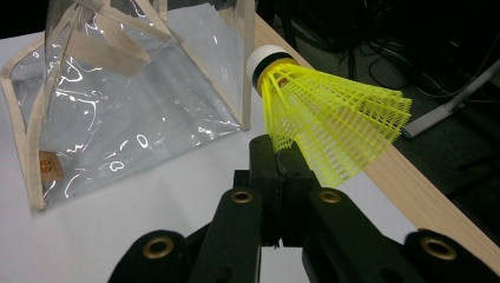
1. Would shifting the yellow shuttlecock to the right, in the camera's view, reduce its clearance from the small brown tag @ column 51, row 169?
No
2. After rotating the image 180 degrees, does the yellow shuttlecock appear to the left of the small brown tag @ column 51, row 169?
Yes
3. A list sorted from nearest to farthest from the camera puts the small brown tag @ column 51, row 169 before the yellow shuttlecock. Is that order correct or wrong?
Wrong
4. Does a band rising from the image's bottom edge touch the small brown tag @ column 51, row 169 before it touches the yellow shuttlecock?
Yes
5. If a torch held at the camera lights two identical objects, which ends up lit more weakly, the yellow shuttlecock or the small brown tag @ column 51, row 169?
The small brown tag
